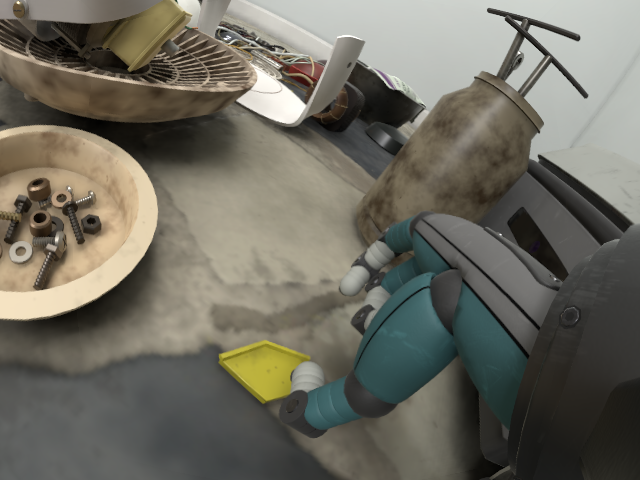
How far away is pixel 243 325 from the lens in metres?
0.168

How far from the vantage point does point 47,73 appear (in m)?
0.114

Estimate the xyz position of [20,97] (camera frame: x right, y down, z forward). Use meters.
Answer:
(-0.271, -0.129, 0.171)

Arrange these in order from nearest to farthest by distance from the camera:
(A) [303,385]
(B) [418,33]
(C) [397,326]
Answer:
(C) [397,326], (A) [303,385], (B) [418,33]

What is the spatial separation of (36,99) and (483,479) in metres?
0.373

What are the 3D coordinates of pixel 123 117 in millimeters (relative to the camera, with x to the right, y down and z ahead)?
(-134, -84, 174)

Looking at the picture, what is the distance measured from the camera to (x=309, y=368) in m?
0.116

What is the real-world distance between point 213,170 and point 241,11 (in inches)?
57.30

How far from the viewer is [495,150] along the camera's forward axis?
0.718 feet

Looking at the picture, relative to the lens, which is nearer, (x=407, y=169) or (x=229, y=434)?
(x=229, y=434)

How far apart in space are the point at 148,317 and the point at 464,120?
25.7 cm

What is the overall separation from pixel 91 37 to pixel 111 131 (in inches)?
3.42

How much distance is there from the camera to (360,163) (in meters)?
0.479

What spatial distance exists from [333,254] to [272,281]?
75mm

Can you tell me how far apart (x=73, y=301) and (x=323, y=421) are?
10.4cm

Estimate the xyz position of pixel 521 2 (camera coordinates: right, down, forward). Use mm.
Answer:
(846, -997, 859)

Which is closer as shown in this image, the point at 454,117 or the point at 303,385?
the point at 303,385

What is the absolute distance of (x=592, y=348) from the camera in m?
0.028

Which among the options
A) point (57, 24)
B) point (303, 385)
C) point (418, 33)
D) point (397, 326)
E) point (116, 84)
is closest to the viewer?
point (397, 326)

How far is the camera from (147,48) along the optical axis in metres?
0.201

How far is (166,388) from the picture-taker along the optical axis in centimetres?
11.9

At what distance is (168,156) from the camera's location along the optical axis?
9.27 inches

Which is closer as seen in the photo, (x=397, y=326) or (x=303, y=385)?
(x=397, y=326)
